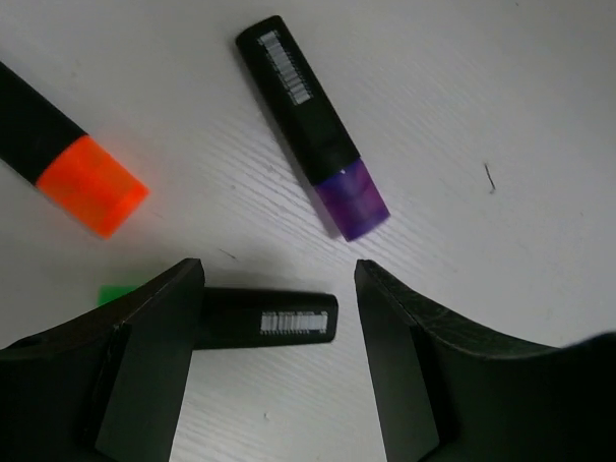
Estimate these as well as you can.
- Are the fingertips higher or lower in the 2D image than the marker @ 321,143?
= Lower
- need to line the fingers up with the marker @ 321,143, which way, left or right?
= right
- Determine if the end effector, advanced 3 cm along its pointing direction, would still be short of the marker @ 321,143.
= Yes
